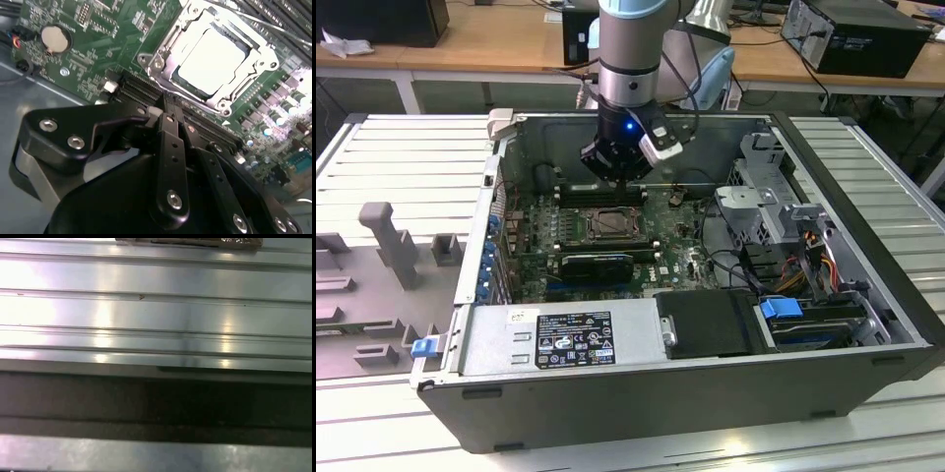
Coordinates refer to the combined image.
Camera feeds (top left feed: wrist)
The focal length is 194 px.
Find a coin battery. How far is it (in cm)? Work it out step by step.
Pixel: (54, 38)
Edges: (43, 44), (69, 32)
Size in pixels = sqrt((69 - 43)^2 + (44 - 32)^2) = 29 px
Actual size: about 2.3 cm
Depth = focal length * actual size / size in pixels = 194 * 2.3 / 29 = 15.4 cm
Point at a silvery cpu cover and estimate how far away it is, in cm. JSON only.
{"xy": [158, 63], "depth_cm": 15.7}
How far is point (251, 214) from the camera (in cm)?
8.6
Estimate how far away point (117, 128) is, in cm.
9.9
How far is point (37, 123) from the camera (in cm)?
6.8
